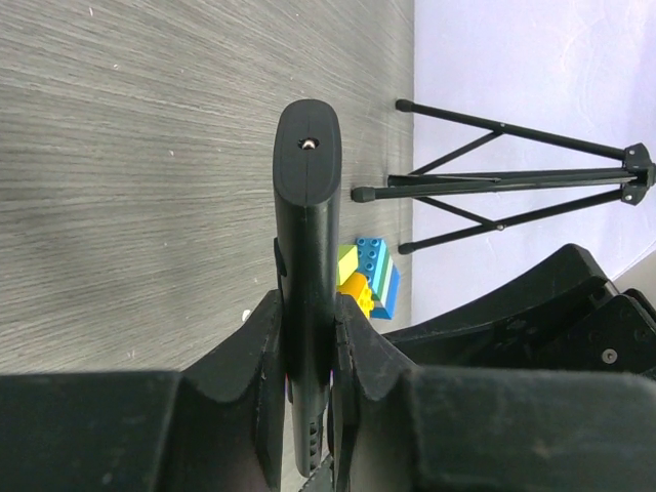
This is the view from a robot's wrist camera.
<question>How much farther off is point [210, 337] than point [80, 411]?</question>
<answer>approx. 26.0 cm</answer>
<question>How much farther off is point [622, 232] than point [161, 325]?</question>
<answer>approx. 45.4 cm</answer>
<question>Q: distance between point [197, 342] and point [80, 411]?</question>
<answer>approx. 26.1 cm</answer>
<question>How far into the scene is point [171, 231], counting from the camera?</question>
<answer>approx. 25.6 cm</answer>
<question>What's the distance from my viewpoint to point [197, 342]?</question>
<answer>approx. 28.0 cm</answer>
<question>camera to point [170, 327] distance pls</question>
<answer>approx. 25.8 cm</answer>
